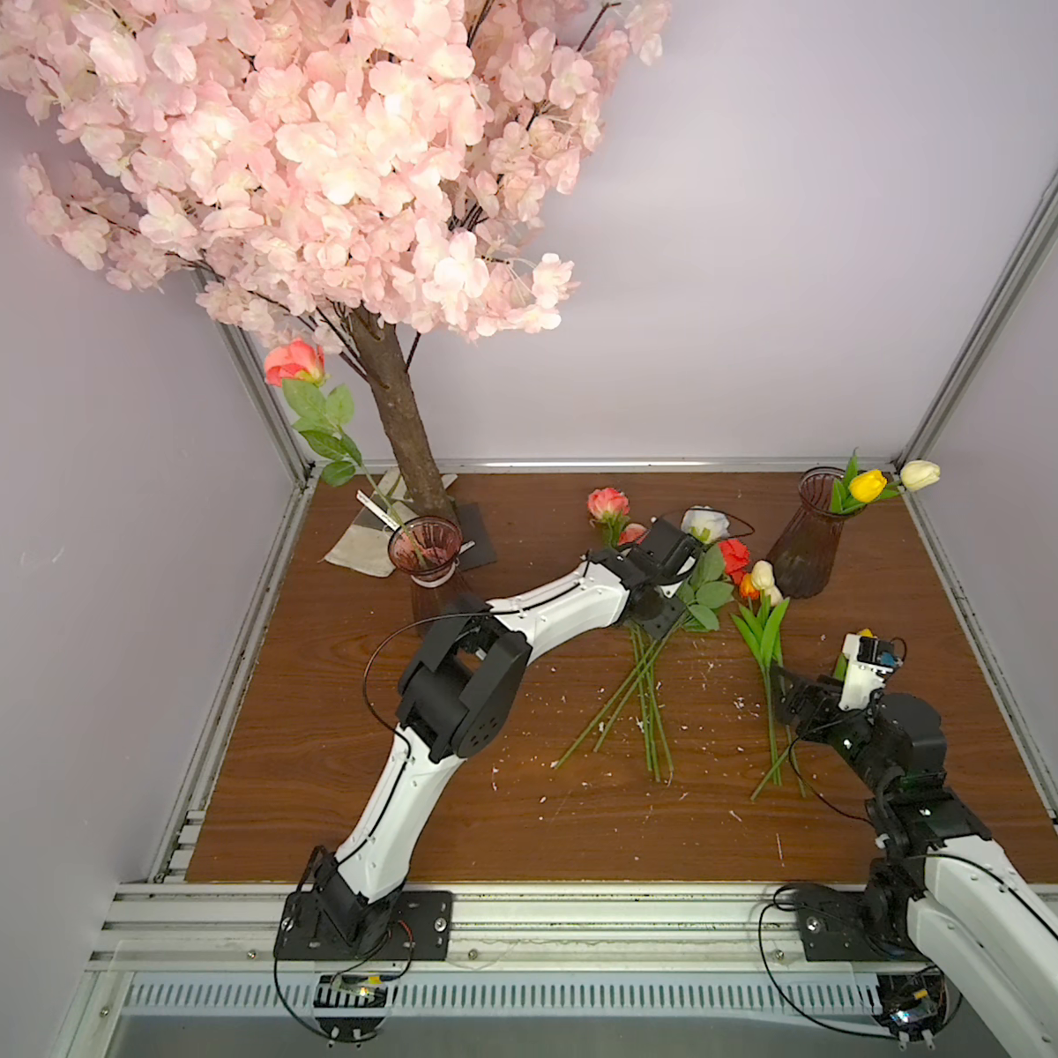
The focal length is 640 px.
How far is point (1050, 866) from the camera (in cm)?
80.2
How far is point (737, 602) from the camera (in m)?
1.022
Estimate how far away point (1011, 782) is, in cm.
86.6
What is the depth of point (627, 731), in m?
0.900
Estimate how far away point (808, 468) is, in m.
0.928
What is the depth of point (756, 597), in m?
1.020
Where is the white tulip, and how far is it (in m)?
(918, 474), 0.821 m
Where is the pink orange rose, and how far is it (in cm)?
(321, 413), 78.7 cm
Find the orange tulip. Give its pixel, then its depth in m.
(748, 585), 1.016 m
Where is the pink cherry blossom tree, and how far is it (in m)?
(371, 222), 0.525 m
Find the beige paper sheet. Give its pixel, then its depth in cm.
(360, 544), 112.0 cm
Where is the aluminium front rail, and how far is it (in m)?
(704, 927), 0.760 m
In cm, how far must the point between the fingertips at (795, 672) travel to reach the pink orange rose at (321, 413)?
69.9
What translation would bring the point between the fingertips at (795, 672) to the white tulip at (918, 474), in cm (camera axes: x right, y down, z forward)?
14.4, -26.2, -3.7
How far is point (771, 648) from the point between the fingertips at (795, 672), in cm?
9.7
